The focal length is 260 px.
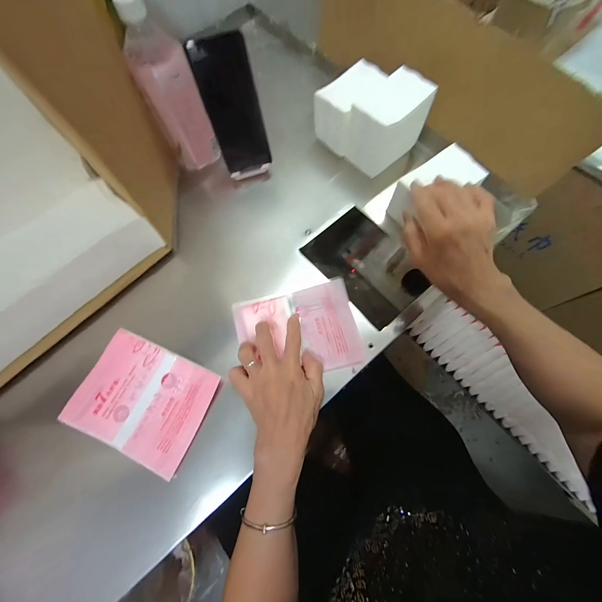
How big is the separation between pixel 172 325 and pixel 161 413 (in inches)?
8.63

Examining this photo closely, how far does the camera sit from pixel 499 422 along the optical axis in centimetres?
41.3

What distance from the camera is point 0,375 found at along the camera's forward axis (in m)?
0.334

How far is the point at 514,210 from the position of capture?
412mm

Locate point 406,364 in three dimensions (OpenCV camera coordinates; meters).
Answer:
(0.407, 0.245, 1.006)

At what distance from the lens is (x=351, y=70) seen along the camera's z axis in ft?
1.355

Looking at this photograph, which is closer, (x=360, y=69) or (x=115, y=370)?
(x=115, y=370)

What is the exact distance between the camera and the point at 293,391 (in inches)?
11.85

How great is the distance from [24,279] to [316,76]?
2.081ft

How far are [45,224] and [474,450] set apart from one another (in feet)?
4.334

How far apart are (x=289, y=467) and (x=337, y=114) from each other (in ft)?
1.565

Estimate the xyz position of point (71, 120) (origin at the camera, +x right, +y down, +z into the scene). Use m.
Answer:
(-0.199, -0.157, 0.227)

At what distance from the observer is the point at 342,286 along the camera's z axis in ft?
1.210

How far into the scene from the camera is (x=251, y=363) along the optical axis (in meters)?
0.311

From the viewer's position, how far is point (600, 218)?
1.382 ft

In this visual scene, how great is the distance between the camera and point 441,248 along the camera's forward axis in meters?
0.267

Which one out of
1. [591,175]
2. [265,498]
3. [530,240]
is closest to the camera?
[265,498]

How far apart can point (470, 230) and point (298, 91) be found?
1.549 feet

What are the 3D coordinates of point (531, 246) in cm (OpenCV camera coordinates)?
(46.8, -11.1, 53.1)

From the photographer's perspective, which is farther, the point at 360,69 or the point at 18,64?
the point at 360,69

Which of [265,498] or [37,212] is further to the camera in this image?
[37,212]

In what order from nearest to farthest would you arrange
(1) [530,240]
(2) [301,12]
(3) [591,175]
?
(3) [591,175], (1) [530,240], (2) [301,12]

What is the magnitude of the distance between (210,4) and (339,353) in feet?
2.381
